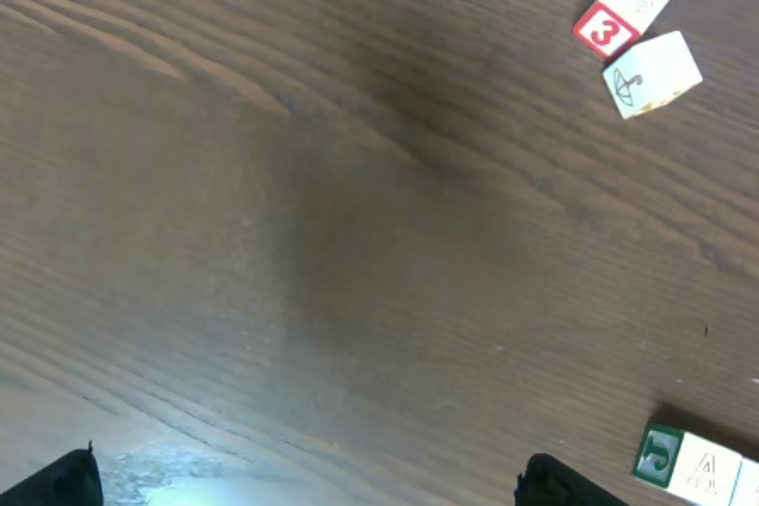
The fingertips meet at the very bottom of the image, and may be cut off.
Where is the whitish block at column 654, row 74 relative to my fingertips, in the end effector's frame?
right: 7.1 inches, then up: 1.8 inches, then forward: 9.3 inches
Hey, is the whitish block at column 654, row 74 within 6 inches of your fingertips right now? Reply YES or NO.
NO
